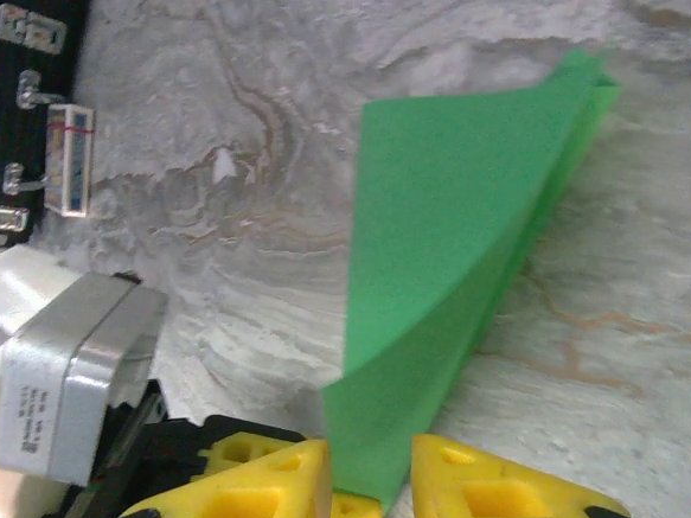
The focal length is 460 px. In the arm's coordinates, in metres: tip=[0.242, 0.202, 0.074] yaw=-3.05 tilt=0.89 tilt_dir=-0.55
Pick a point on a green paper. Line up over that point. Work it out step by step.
Green paper: pixel (464, 174)
Where the gripper would land: (511, 409)
Error right in the picture ≈ -0.012 m
Error up in the picture ≈ 0.070 m
Picture right, in the arm's axes = (cos(yaw), sin(yaw)) = (cos(-3.05), sin(-3.05)) = (-0.996, -0.091)
Picture up, in the arm's axes = (-sin(yaw), cos(yaw)) = (0.091, -0.996)
Move = error right × picture right + error up × picture up = -0.012 × (-0.996, -0.091) + 0.070 × (0.091, -0.996) = (0.018, -0.069) m
Goal = tip + move = (0.242, 0.202) + (0.018, -0.069) = (0.260, 0.133) m
Distance to move = √(0.018² + (-0.069)²) = 0.071 m
Lined up to begin with (within 0.02 m)? 0.071 ≥ 0.02, so no
